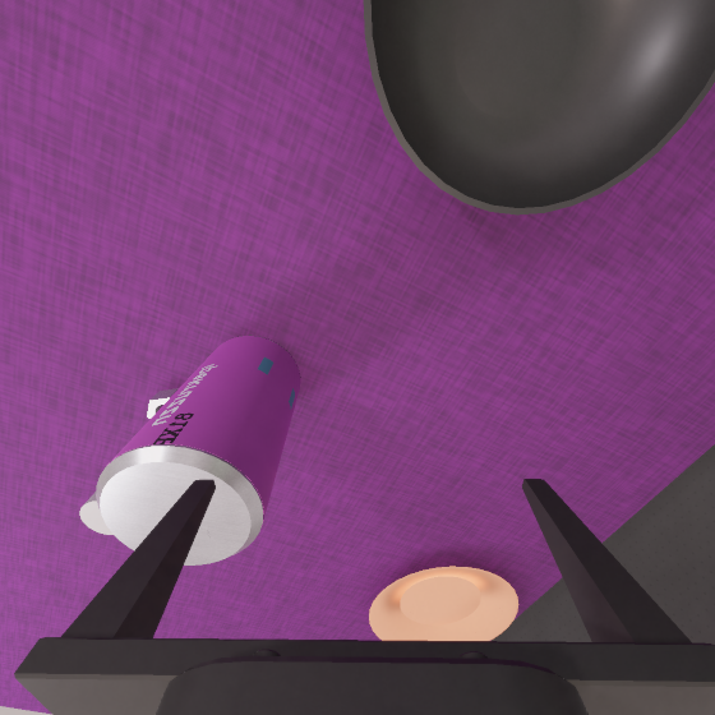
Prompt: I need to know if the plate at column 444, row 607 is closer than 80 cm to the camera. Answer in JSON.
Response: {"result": true}

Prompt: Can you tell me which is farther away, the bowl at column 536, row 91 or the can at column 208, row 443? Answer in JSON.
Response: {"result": "bowl"}

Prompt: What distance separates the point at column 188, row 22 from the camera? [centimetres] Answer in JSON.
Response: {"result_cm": 16.1}

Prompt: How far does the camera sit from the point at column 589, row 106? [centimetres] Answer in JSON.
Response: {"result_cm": 17.2}

